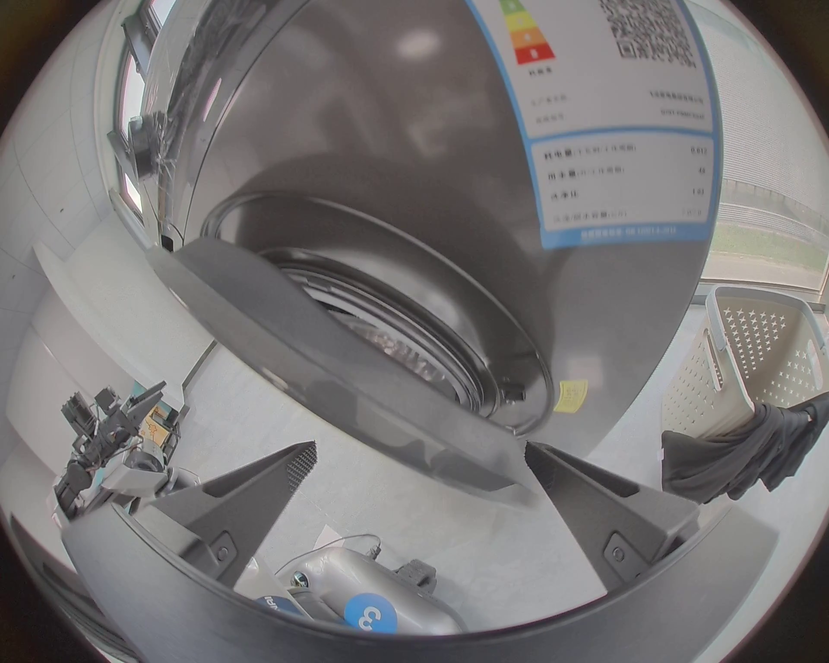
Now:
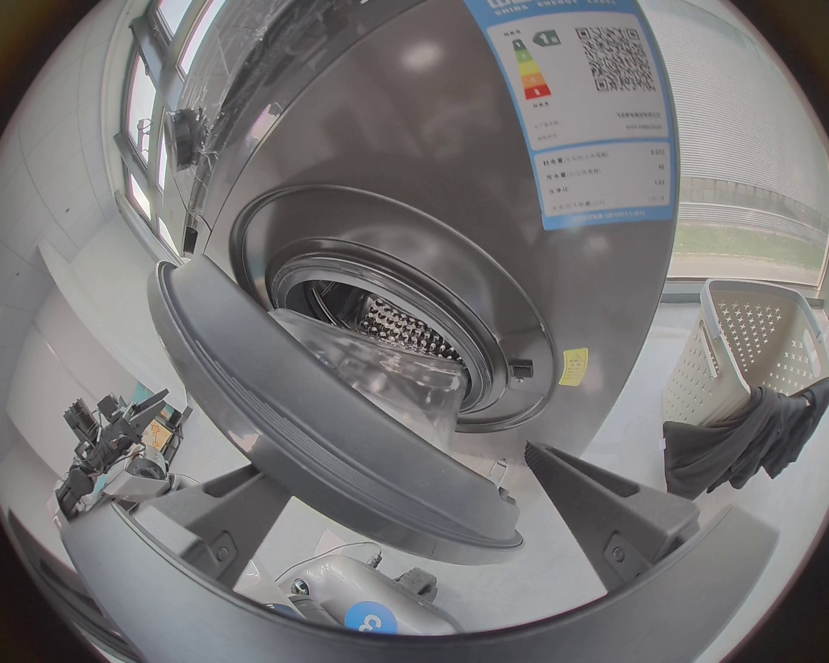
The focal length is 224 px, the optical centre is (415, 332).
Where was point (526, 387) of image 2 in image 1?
[518, 409]
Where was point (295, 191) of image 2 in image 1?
[254, 198]
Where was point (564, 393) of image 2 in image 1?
[560, 418]
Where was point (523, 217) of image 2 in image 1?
[516, 231]
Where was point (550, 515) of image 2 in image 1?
[543, 523]
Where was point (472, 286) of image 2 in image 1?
[455, 308]
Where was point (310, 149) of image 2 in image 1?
[262, 152]
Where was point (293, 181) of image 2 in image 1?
[251, 188]
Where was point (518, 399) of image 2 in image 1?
[511, 418]
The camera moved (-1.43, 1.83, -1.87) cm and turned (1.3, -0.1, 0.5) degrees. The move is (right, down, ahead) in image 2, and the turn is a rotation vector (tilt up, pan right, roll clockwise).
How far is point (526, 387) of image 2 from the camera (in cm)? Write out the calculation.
Match in image 1: (518, 409)
Lens distortion: too large to triangulate
Estimated depth ≈ 20.4 cm
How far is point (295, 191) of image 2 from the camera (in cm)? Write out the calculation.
Match in image 1: (254, 198)
Lens distortion: too large to triangulate
Estimated depth ≈ 11.9 cm
